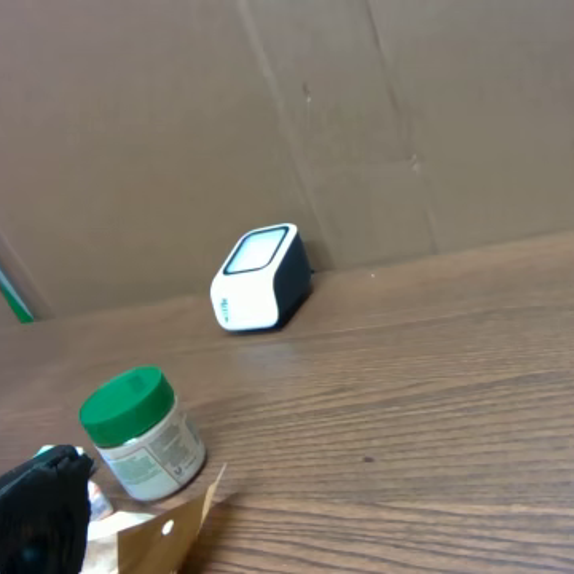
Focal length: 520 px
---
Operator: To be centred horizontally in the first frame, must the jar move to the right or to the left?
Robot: right
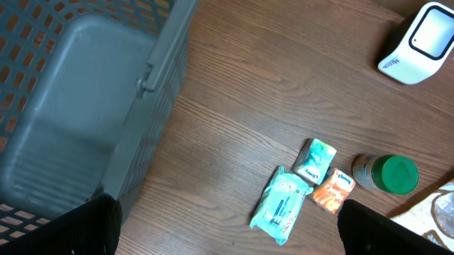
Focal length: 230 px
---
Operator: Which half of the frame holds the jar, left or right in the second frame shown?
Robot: right
